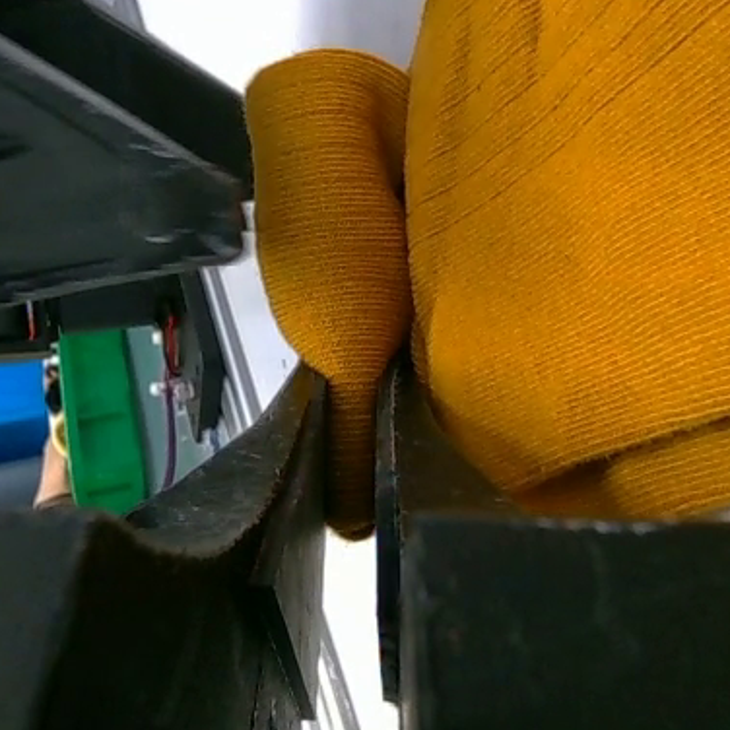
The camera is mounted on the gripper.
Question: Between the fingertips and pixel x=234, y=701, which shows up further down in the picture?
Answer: Pixel x=234, y=701

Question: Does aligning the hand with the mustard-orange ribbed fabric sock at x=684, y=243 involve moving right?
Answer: Yes

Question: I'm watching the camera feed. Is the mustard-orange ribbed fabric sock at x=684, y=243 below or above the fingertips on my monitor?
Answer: Above

